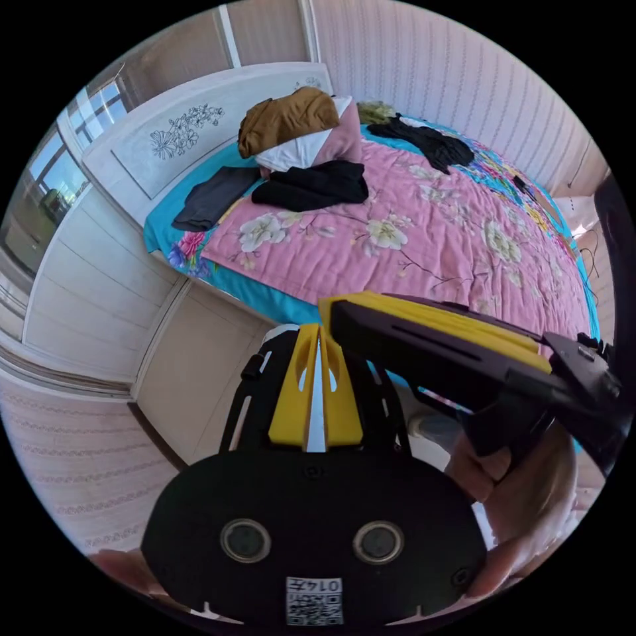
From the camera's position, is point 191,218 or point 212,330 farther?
point 212,330

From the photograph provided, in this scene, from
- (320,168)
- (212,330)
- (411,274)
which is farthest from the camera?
(212,330)

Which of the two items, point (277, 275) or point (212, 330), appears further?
point (212, 330)

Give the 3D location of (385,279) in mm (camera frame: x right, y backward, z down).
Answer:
(140, -386, -97)

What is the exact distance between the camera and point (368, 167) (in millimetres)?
525

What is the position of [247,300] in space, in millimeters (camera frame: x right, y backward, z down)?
(-204, -485, -66)

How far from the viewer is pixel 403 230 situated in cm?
42.2

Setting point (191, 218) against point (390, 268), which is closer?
point (390, 268)

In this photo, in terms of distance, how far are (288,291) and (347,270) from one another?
14.0 cm

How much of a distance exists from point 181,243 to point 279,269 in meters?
0.453

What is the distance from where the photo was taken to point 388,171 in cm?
51.7

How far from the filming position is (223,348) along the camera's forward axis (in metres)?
1.023

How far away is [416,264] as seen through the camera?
392 mm

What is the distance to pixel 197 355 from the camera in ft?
3.334

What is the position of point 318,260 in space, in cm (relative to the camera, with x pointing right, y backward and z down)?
(-0.8, -41.3, -14.6)

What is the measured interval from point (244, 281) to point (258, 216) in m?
0.199

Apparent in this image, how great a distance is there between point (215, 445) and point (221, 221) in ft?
3.793

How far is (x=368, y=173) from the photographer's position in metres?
0.509

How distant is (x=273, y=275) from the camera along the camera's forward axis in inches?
16.70

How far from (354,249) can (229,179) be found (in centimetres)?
64.5

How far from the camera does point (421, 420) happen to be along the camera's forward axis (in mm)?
717

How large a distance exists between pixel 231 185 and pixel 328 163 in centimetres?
38.7

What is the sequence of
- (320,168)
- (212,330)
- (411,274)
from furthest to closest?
(212,330), (320,168), (411,274)
